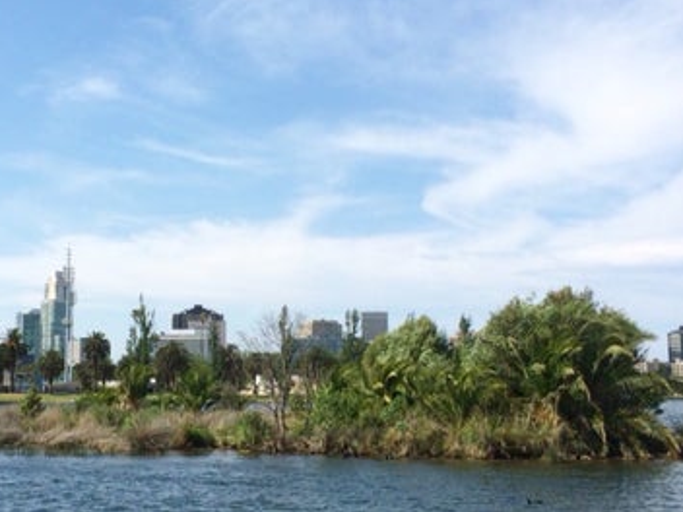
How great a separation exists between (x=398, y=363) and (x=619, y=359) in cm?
1055

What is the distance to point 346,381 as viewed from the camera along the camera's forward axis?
54.0 m

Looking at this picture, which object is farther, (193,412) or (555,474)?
(193,412)

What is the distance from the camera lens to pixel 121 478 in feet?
127

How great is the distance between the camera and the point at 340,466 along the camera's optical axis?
43.0 meters

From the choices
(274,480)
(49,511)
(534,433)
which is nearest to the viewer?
(49,511)

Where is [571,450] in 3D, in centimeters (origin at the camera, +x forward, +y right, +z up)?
(4625, 976, -835)

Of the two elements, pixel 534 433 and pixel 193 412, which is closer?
pixel 534 433

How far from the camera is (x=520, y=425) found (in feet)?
153

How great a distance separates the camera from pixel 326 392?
2012 inches

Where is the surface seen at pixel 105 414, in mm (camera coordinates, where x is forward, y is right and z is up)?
(55122, -12586, -8472)

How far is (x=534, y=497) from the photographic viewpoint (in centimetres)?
3356

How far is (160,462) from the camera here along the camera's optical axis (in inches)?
1778

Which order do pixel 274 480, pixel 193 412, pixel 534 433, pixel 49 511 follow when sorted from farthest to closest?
1. pixel 193 412
2. pixel 534 433
3. pixel 274 480
4. pixel 49 511

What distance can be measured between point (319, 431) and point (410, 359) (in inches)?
284

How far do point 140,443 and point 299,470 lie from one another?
38.7 ft

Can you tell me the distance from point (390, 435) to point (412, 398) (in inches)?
149

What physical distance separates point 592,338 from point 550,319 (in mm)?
2190

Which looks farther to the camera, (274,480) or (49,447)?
(49,447)

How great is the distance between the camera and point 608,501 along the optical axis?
33088mm

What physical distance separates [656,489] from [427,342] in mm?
24688

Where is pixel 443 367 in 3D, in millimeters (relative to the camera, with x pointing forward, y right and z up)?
(51419, 4855, -5380)

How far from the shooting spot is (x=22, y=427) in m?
53.5
